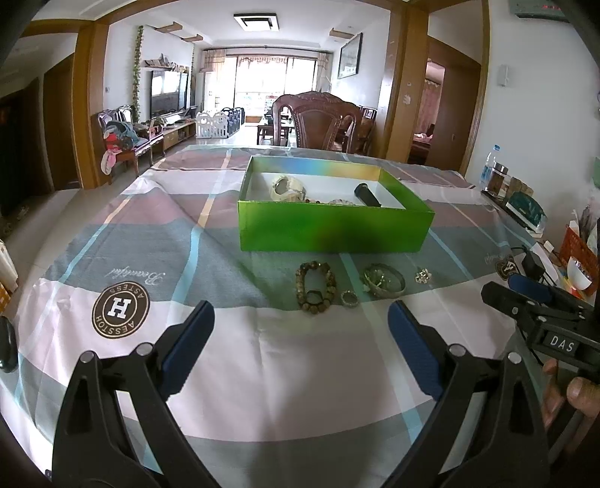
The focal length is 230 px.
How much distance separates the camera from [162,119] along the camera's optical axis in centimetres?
309.7

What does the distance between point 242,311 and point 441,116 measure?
369.1 cm

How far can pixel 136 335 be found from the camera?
0.552 ft

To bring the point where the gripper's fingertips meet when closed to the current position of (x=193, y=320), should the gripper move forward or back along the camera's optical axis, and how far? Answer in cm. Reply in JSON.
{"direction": "back", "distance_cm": 4.3}

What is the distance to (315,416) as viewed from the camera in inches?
5.53

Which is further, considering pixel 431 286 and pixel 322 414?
pixel 431 286

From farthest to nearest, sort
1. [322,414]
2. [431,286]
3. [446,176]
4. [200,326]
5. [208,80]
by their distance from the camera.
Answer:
[208,80]
[446,176]
[431,286]
[322,414]
[200,326]

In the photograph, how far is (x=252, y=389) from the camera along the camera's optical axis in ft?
0.505

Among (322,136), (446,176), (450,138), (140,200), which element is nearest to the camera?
(140,200)

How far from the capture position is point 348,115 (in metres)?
1.023

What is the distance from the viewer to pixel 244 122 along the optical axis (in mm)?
5190

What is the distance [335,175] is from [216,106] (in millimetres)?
5883

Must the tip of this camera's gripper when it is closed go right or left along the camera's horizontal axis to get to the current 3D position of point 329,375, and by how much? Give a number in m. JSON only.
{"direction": "right", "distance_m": 0.025}

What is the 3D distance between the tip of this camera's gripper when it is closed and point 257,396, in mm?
99

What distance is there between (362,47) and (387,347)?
417.5cm

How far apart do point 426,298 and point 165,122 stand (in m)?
4.441

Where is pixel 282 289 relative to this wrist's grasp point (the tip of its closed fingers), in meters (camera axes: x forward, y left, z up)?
(0.119, 0.020, -0.022)

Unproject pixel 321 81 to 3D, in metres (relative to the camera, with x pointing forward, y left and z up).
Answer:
(4.859, -0.528, 3.957)

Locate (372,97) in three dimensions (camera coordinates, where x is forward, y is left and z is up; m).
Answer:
(2.564, -0.967, 1.886)

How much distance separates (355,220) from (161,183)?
1.445 ft

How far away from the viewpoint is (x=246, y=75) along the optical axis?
459.8cm

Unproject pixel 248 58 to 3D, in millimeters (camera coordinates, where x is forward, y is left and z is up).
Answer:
(4350, 1293, 4471)

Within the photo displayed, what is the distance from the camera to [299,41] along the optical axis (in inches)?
157.03

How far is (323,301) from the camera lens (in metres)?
0.238

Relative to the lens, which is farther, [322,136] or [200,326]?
[322,136]

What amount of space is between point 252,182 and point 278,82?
5806 mm

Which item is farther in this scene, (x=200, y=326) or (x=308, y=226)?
(x=308, y=226)
